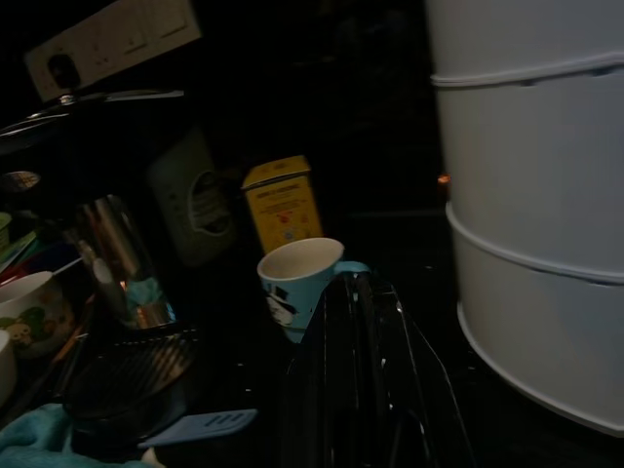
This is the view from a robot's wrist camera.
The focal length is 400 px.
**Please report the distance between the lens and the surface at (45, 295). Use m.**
The surface at (45, 295) sits about 0.466 m away.

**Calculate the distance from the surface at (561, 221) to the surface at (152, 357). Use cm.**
They're about 34.5 cm apart.

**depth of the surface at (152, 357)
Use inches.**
The camera is 14.4 in from the surface at (152, 357).

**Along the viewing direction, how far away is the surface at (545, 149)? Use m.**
0.181 m, roughly.

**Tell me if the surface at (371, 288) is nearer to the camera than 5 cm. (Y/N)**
N

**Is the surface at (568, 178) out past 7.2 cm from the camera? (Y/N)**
Y

